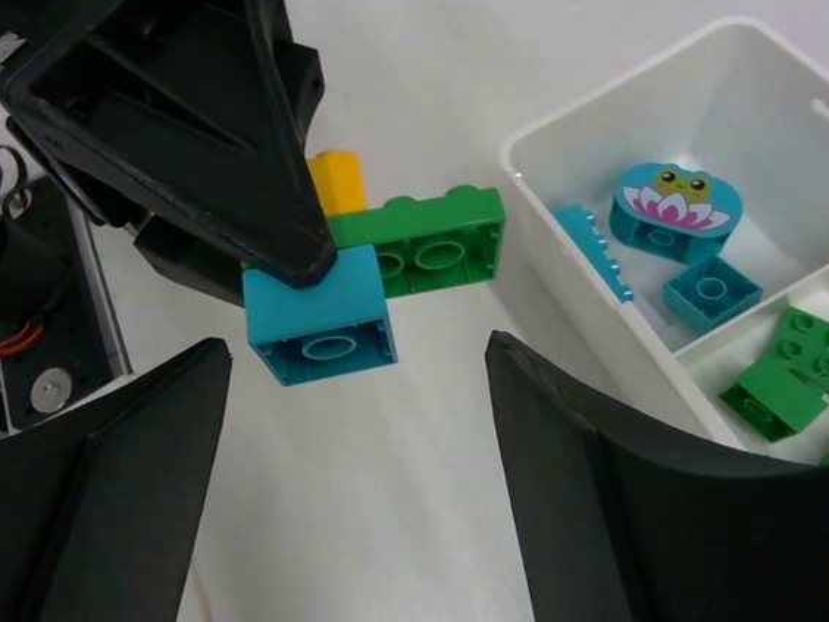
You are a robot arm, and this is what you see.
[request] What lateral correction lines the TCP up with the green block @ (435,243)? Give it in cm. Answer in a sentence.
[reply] I need to move sideways to line up with the green block @ (435,243), and the move is 2.0 centimeters right.
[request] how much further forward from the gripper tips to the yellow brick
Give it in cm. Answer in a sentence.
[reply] Projected onto the approach axis, the distance from the fingertips to the yellow brick comes to 3.5 centimeters.
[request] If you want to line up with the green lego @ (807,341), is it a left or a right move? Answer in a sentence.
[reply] In this image, the green lego @ (807,341) sits on the gripper's right.
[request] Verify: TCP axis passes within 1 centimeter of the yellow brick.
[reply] no
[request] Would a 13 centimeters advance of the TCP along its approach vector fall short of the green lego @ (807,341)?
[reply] no
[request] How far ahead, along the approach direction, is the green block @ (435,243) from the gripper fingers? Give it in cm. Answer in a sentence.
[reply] The gripper's remaining advance to be level with the green block @ (435,243) is 1.7 centimeters.
